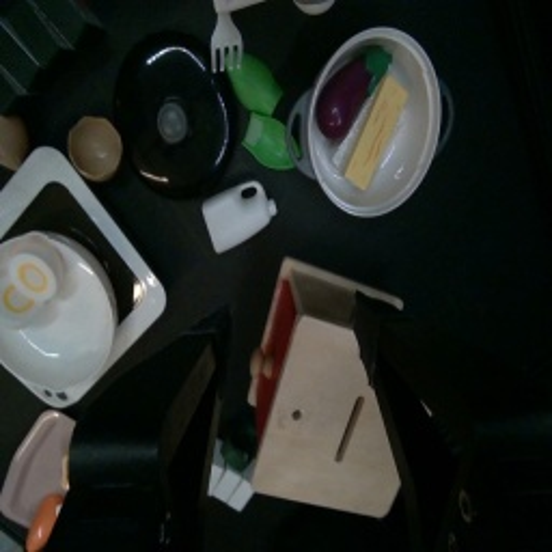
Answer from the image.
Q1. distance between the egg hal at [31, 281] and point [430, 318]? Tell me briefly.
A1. Close to 405 mm.

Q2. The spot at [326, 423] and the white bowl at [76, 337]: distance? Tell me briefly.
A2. Somewhere around 236 mm.

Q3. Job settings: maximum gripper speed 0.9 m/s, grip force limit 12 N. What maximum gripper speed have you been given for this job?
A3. 0.9 m/s

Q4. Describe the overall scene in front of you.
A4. Toy kitchen items and play food are scattered over a dark surface, including a pot with food inside, a black lid, a fork and a small white jug. A wooden object with a slot sits between the dark gripper fingers, and a white dish rests on a white tray-like piece at the left.

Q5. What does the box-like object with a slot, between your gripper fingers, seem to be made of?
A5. It seems to be made of light-coloured wood.

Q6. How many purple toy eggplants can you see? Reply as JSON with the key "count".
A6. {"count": 1}

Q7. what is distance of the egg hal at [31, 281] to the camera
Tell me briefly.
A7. Looks like 275 mm.

